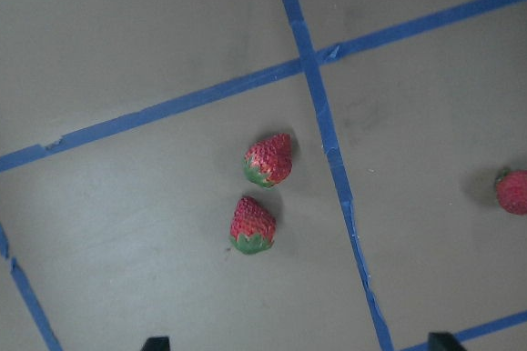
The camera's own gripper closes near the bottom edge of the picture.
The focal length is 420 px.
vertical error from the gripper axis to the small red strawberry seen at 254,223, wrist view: Up by 1.0 inches.
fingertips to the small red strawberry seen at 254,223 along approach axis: 4.8 inches.
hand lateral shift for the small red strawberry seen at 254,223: Left by 0.8 inches.
